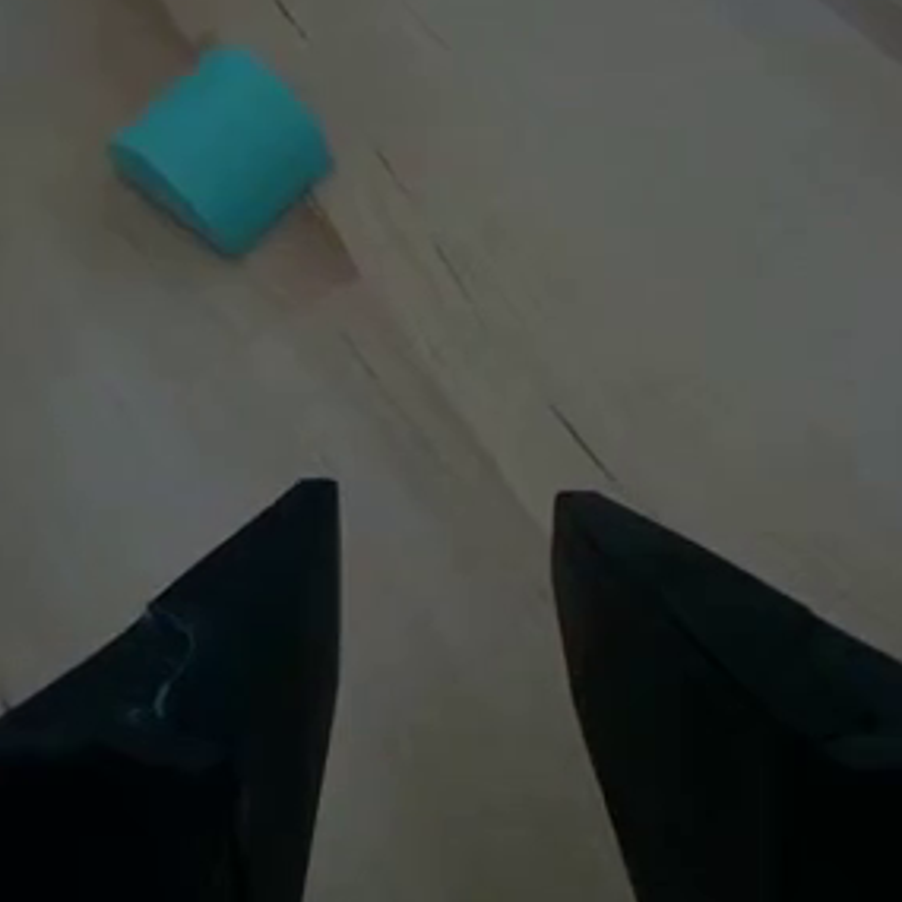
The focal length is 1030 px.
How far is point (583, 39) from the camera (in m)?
0.213
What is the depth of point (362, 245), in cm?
19.6
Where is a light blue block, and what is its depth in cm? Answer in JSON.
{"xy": [219, 153], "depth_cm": 19.1}
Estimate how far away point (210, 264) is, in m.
0.199
